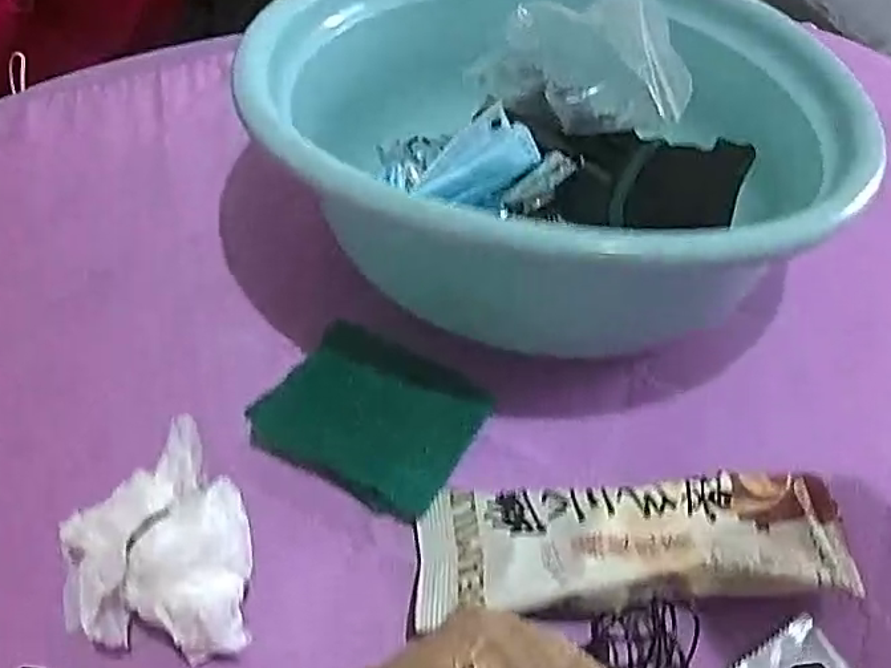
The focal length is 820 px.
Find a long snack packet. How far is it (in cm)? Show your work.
Position in the image: (630, 550)
Endpoints: (627, 486), (637, 605)
Apparent size = √((637 - 627)² + (605 - 486)²) = 119 px
Physical size ≈ 3.8 cm
Depth = focal length × physical size / apparent size = 820 × 3.8 / 119 = 26.2 cm
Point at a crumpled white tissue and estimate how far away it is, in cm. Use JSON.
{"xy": [156, 565], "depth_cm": 22.4}
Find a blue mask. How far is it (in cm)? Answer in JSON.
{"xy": [476, 166], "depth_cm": 33.4}
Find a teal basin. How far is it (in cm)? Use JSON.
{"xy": [849, 144], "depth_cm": 28.2}
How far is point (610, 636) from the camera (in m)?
0.251
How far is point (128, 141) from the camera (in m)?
0.417
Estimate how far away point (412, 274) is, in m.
0.290
